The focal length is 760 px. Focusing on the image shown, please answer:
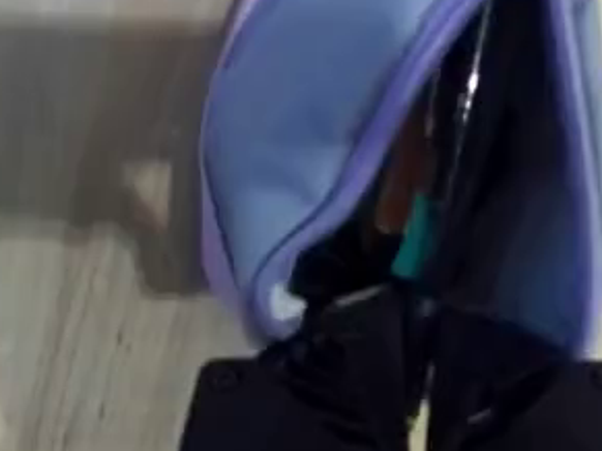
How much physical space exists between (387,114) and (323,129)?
0.053 feet

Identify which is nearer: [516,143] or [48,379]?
[516,143]

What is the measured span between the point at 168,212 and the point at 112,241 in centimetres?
1.8

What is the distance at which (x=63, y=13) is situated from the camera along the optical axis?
21.9 cm

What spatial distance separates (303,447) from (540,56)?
0.381 ft

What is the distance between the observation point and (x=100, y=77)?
0.226 m

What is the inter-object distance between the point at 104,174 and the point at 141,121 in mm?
19

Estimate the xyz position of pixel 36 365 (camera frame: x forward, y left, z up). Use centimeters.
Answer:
(24.0, 7.9, -4.3)

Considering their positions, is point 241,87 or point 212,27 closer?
point 241,87

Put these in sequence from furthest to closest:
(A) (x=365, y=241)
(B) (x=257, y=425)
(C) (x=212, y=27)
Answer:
(C) (x=212, y=27) → (A) (x=365, y=241) → (B) (x=257, y=425)

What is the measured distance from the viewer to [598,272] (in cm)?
18.9

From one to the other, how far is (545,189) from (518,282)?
2.5cm

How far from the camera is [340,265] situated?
20.6 cm

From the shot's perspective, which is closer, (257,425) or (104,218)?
(257,425)

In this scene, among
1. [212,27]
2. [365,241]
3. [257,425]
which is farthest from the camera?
[212,27]

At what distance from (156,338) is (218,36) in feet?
0.317

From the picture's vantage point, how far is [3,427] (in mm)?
241

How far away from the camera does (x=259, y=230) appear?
0.627 ft

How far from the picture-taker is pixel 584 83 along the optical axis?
18.7 cm

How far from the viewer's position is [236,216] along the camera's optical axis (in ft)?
0.634

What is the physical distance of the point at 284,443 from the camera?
0.137m

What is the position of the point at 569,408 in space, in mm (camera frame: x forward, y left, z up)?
(134, -50, -34)

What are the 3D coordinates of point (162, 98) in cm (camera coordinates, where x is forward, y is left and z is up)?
(23.3, 4.0, 3.7)
